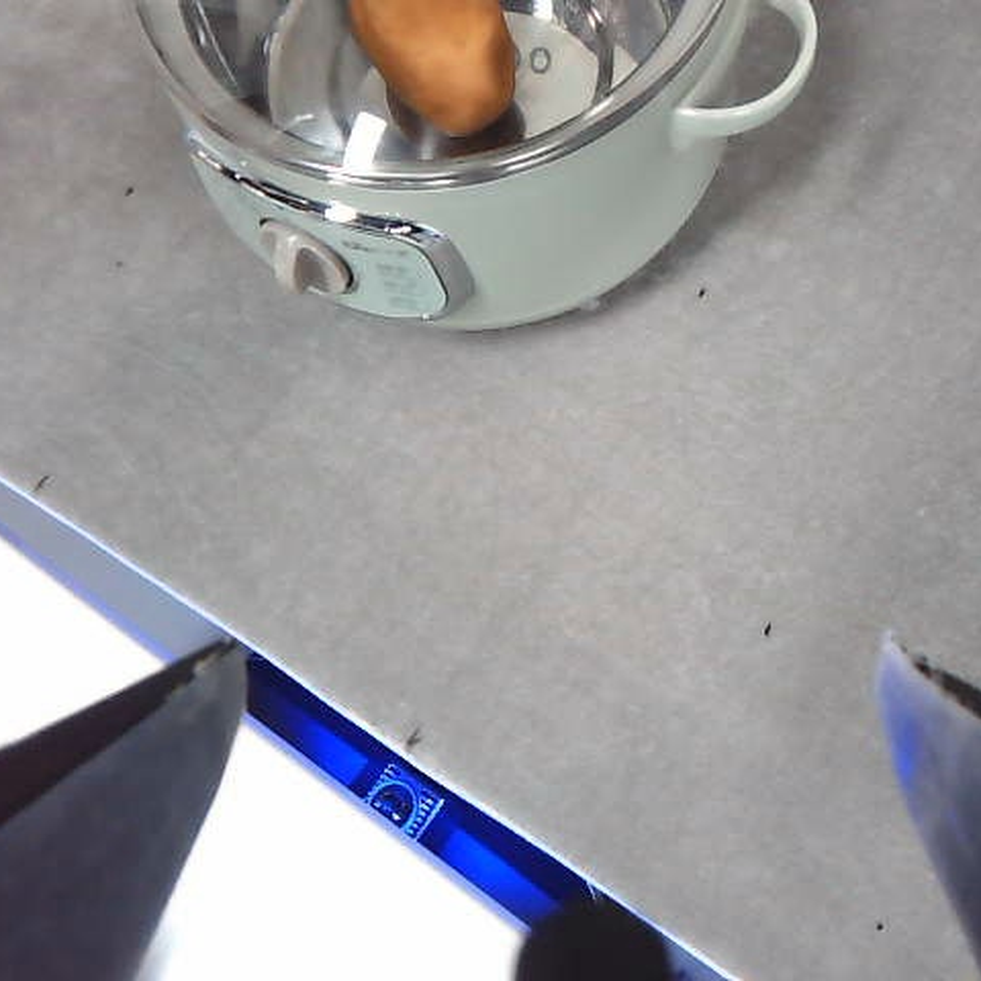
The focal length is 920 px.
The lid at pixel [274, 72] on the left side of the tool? Yes.
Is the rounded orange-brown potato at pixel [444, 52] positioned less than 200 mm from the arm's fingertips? No.
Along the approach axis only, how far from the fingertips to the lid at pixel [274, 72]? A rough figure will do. Around 36 cm.
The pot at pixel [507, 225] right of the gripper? No.
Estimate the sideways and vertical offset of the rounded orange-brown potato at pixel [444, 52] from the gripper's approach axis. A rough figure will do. Left: 5 cm, then up: 10 cm.
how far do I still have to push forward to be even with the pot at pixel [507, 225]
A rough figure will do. Around 24 cm.
